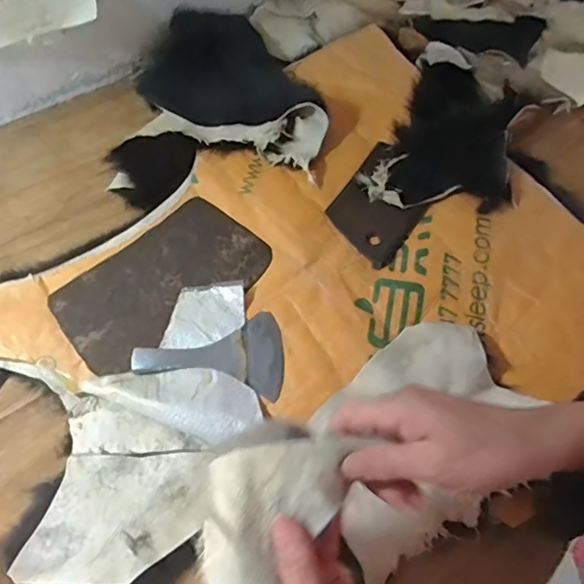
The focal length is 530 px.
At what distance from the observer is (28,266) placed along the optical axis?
1.828 feet

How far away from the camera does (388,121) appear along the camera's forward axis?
65.2 centimetres

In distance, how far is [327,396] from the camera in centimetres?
48.5

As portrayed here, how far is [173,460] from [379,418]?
0.685 feet

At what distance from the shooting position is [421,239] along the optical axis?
0.584 meters

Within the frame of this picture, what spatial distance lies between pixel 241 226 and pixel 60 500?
31.6 centimetres

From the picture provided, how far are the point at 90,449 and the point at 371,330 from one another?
0.278 metres

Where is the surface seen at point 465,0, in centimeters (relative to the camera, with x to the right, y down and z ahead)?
(25.4, -42.5, 77.9)

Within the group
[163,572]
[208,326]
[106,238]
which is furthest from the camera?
[106,238]

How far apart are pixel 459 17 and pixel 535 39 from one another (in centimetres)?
10.9

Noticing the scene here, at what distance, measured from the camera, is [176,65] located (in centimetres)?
66.8

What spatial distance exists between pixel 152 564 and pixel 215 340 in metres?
0.198

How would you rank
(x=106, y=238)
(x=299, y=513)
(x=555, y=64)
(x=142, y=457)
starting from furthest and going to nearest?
(x=555, y=64) → (x=106, y=238) → (x=142, y=457) → (x=299, y=513)

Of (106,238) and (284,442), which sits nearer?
(284,442)

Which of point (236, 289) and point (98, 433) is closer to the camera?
point (98, 433)

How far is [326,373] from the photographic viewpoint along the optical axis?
496mm

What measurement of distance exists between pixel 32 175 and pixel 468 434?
0.559 metres

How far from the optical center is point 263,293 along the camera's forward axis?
0.542 metres

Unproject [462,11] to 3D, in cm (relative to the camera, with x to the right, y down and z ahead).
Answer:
(23.8, -39.1, 74.4)

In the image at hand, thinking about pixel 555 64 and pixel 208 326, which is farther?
pixel 555 64

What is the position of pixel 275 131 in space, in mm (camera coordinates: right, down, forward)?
(-19, -189, 629)

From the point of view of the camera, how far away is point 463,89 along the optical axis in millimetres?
700

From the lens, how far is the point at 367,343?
0.510 metres
